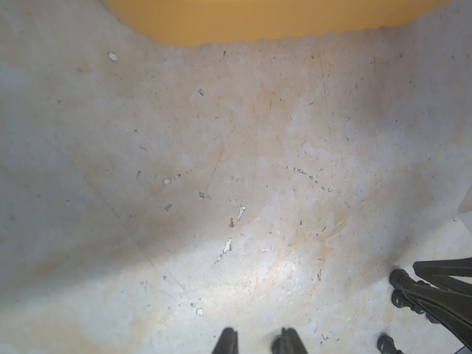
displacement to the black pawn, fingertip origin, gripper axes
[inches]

4.6 inches to the right, 4.5 inches down, 2.7 inches forward.

